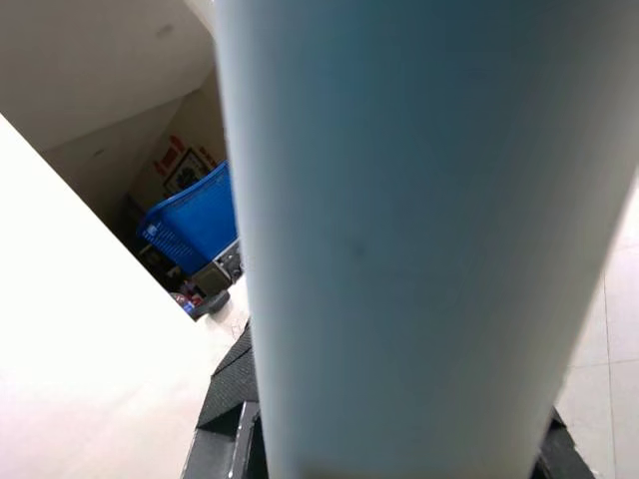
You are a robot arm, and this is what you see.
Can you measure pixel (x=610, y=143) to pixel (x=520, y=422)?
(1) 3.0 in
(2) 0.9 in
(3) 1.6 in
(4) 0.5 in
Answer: 3
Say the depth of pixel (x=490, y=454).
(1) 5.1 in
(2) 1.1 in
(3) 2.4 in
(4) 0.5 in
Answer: 3
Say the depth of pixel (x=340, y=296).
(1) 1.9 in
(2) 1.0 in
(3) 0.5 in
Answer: 1
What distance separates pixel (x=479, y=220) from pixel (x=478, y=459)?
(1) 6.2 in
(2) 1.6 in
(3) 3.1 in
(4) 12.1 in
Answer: 2
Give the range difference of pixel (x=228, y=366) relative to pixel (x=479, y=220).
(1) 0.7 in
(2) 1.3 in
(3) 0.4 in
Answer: 2
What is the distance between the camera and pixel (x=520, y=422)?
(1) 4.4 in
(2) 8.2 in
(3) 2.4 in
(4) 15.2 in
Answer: 3
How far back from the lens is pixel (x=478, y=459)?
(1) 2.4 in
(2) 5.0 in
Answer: 1
